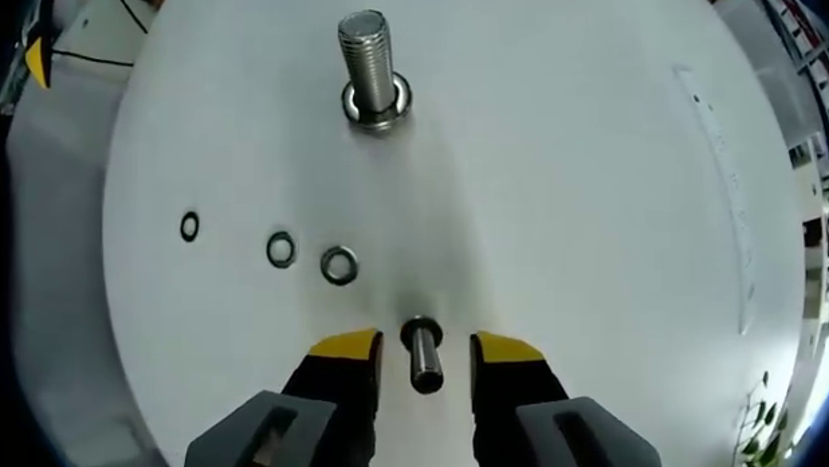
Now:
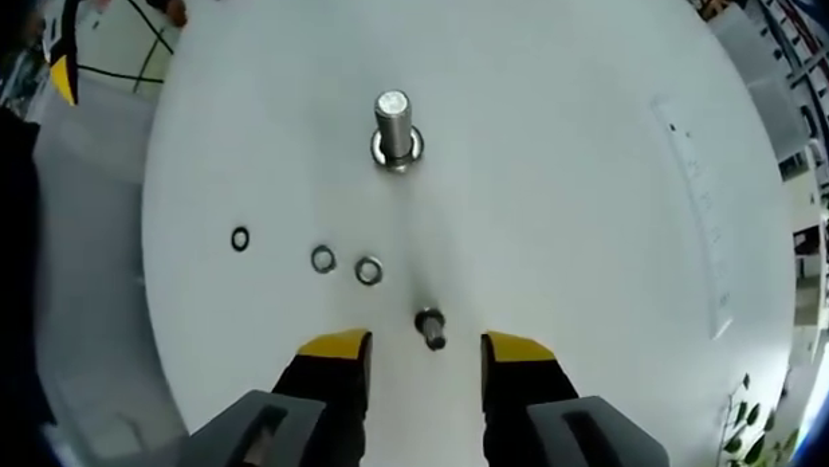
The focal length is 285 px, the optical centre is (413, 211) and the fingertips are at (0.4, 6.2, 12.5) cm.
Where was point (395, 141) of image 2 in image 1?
[371, 86]
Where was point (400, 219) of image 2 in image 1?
[381, 195]
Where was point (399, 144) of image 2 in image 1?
[377, 91]
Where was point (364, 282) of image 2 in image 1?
[332, 280]
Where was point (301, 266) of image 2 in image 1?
[257, 259]
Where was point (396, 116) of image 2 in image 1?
[369, 46]
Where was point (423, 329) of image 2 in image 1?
[411, 344]
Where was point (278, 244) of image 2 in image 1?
[234, 233]
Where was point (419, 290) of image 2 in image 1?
[404, 290]
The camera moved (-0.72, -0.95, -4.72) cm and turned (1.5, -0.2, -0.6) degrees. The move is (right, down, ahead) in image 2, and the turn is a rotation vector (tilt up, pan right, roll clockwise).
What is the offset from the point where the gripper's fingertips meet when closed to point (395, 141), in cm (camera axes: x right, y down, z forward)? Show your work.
Match in image 1: (371, 86)
Lens distortion: too large to triangulate
Estimated depth ≈ 16.2 cm
Right of the camera = (x - centre x) * depth / focal length = (395 - 413) * 16.2 / 285 = -1.0 cm
Down from the camera = (y - centre y) * depth / focal length = (141 - 211) * 16.2 / 285 = -4.0 cm
Offset = (right, down, depth) - fingertips = (-1.0, -4.0, 16.2) - (0.4, 6.2, 12.5) = (-1.4, -10.2, 3.7) cm
Would closing now pinch that exact spot? no
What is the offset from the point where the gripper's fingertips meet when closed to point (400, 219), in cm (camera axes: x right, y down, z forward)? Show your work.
Match in image 1: (381, 195)
Lens distortion: small
Corrected for the turn = (381, 195) rotated by (-1.5, 0.2, 0.6) degrees = (382, 202)
Shift in x = 382 - 400 = -18 px
Pixels from centre = 382 - 413 = -31 px
Depth = (focal length * move right - pixels from centre * move ahead) / shift = (285 * (-0.72) - (-31) * (-4.72)) / (-18) = (-205.2 - 146.32) / (-18) = -351.52 / (-18) = 19.5 cm
Right of the camera = (x - centre x) * depth / focal length = (400 - 413) * 19.5 / 285 = -0.9 cm
Down from the camera = (y - centre y) * depth / focal length = (219 - 211) * 19.5 / 285 = 0.5 cm
Offset = (right, down, depth) - fingertips = (-0.9, 0.5, 19.5) - (0.4, 6.2, 12.5) = (-1.3, -5.7, 7.0) cm
Would closing now pinch that exact spot? no
